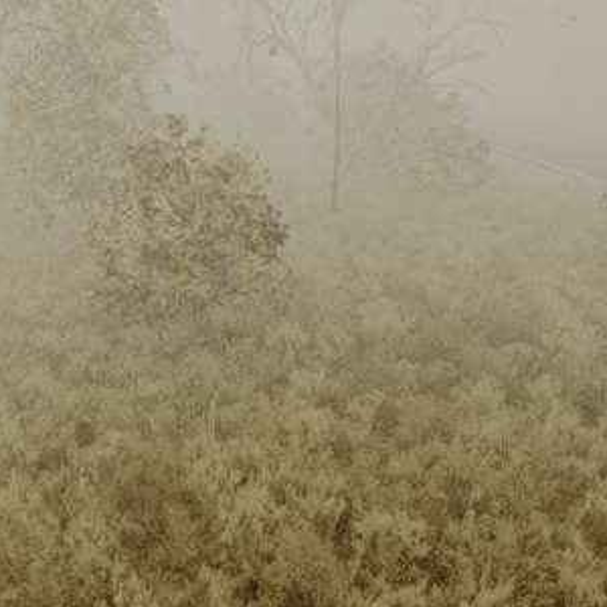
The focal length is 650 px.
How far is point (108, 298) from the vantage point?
743 centimetres

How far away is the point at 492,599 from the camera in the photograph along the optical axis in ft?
13.8

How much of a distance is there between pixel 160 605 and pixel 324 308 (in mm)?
5183

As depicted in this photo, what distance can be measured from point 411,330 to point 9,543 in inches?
241

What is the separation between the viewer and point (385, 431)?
6.95 metres

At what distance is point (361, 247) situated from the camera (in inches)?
433

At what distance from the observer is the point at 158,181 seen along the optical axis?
7627mm

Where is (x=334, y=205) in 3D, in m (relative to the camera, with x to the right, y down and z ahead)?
(0.63, -2.01, 13.47)

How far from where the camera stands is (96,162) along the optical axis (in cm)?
1063

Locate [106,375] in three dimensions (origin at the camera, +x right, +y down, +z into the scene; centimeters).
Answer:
(-237, 87, 765)

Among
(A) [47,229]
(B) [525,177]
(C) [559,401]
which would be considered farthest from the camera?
(B) [525,177]

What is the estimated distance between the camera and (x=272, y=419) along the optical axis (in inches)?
252

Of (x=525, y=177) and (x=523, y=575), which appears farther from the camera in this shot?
(x=525, y=177)

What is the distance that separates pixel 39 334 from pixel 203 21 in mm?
30687

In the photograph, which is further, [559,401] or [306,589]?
[559,401]

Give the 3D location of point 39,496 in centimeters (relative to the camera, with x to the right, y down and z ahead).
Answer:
(-220, 161, 526)

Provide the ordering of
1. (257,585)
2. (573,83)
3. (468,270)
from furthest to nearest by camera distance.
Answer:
(573,83) → (468,270) → (257,585)

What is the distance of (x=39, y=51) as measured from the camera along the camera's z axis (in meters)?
10.2

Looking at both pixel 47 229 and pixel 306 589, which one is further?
pixel 47 229

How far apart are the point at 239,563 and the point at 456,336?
4343mm

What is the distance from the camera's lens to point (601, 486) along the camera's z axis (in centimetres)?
591
